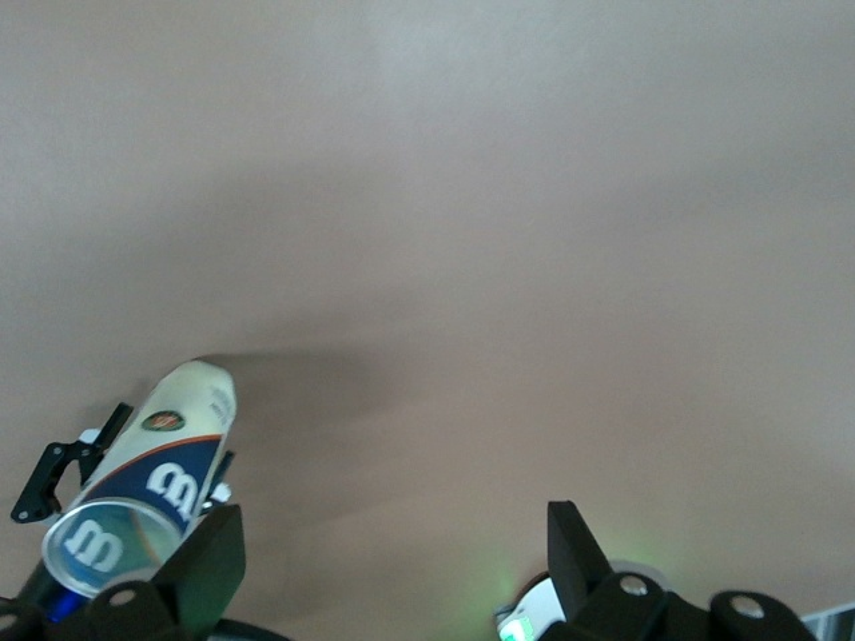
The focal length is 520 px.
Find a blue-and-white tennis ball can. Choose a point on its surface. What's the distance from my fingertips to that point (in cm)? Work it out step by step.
Where the fingertips would meet: pixel (396, 510), depth: about 16.4 cm
Blue-and-white tennis ball can: pixel (135, 510), depth: about 34.9 cm
Ahead = object depth - fingertip depth = 34.9 - 16.4 = 18.5 cm
Right of the fingertips: about -19.0 cm
Down from the fingertips: about 6.9 cm
Distance = sqrt(ahead^2 + right^2 + down^2) = sqrt(18.5^2 + (-19.0)^2 + 6.9^2) = 27.4 cm
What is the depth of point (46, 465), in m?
0.375
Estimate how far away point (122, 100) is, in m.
0.399
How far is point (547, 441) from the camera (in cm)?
58.0
